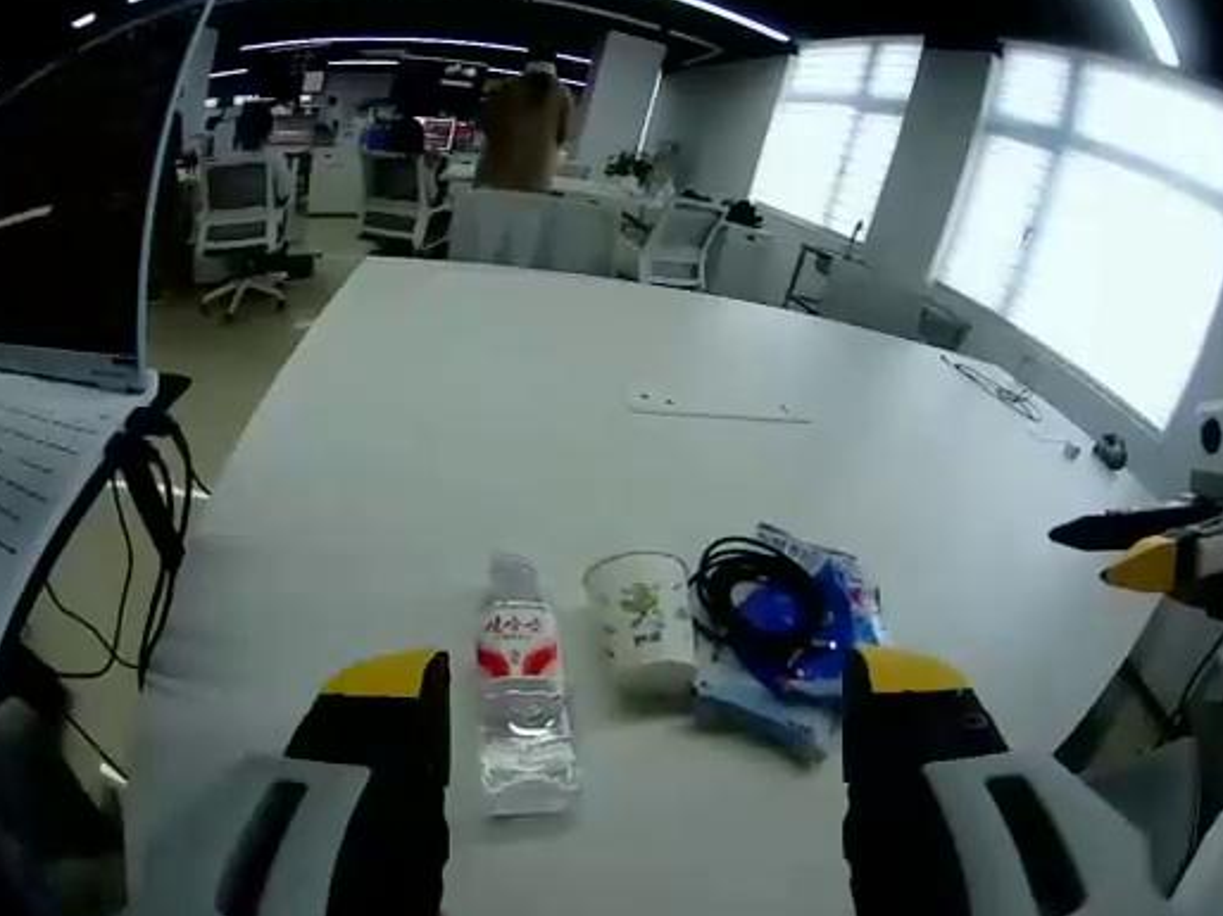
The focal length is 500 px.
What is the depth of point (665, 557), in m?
0.326
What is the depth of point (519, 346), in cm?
70.7
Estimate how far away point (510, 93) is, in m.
2.167
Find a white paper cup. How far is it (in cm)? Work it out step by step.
Pixel: (636, 588)
Edges: (603, 628), (688, 618)
Apparent size = √((688 - 603)² + (628 - 618)²) = 86 px
Real size ≈ 5.3 cm
Depth = focal length × real size / apparent size = 500 × 5.3 / 86 = 30.8 cm
